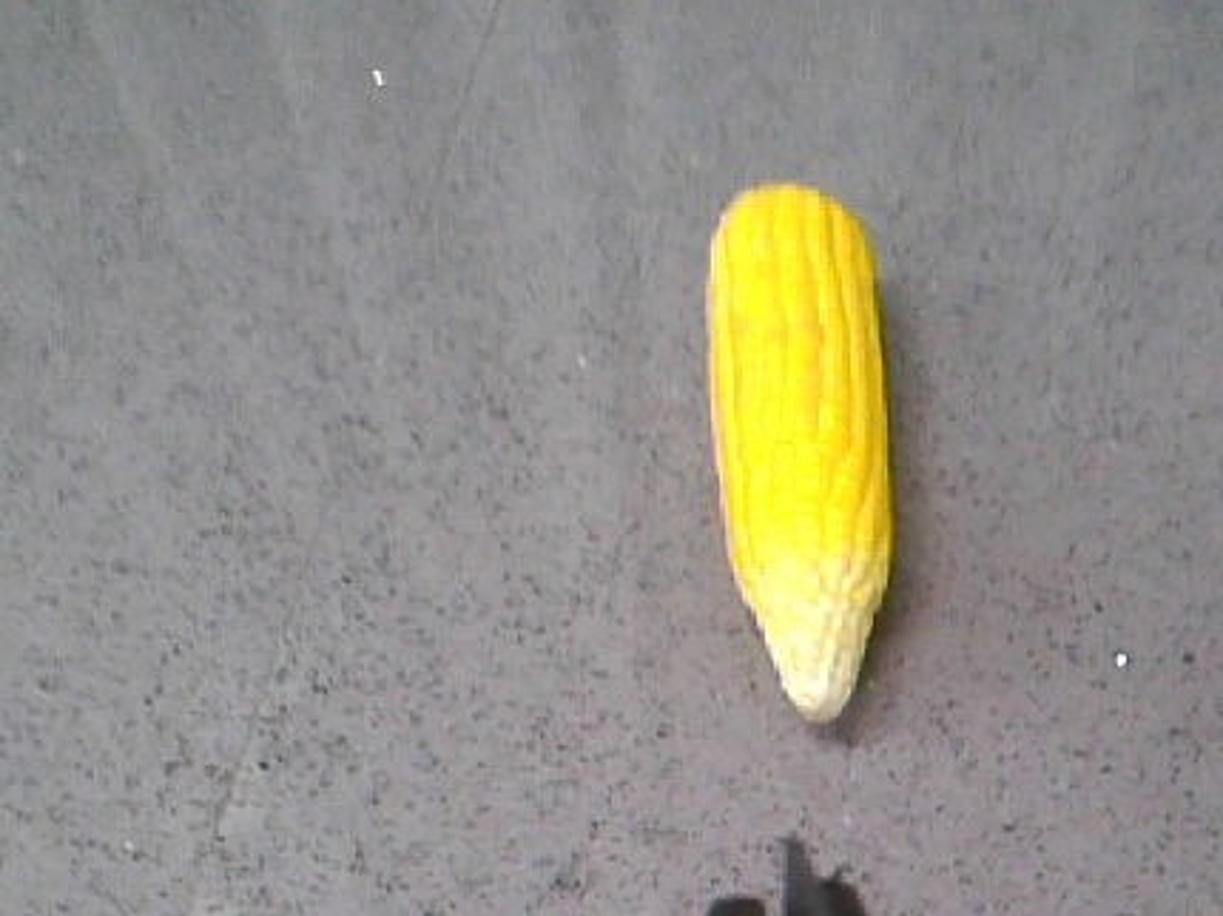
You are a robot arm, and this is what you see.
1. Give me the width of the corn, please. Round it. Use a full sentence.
Side to side, the width of the corn is about 4 centimeters.
